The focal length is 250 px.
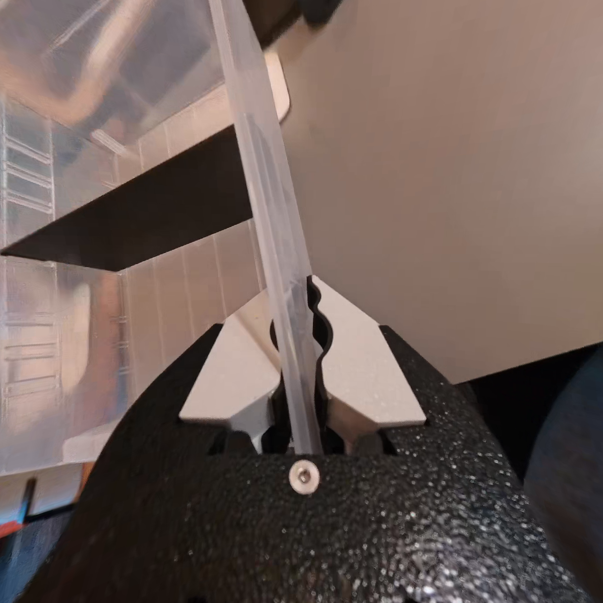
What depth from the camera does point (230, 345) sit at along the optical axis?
0.281 feet

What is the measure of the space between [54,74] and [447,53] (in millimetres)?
369

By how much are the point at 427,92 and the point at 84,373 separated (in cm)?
43.1

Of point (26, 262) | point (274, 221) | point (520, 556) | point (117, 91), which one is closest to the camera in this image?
point (520, 556)

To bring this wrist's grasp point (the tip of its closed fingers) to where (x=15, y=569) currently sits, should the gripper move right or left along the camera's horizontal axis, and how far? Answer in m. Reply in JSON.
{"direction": "left", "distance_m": 1.802}

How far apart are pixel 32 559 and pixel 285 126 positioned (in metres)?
2.75

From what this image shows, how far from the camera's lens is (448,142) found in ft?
0.78

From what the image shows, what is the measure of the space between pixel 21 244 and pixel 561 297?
15.16 inches

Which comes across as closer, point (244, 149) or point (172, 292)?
point (244, 149)

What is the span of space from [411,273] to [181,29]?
0.897 ft

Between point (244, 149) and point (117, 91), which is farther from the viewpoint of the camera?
point (117, 91)

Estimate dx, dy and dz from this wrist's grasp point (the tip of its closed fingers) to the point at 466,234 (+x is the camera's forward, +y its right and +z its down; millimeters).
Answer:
(57, 136, -40)

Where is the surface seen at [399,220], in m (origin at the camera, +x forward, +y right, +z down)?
(0.240, 0.093, -0.077)

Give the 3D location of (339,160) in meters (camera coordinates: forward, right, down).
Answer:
(0.295, 0.044, -0.165)

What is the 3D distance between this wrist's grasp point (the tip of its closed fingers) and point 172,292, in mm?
147

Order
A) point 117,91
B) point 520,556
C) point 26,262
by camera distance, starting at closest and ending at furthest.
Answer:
point 520,556, point 26,262, point 117,91

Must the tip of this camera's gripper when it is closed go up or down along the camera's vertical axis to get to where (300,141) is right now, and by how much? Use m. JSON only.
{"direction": "up", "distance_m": 0.197}

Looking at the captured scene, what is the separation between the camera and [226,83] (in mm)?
94

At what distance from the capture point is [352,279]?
247 millimetres

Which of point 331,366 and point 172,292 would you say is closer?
point 331,366

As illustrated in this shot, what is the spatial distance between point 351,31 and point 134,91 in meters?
0.30

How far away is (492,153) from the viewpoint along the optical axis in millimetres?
216

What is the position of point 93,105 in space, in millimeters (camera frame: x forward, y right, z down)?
(238, -195, -185)

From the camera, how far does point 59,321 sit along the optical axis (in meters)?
0.22

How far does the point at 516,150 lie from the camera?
20.8cm

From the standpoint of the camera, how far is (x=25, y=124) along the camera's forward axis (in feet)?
0.73

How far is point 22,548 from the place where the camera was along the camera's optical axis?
1.64m
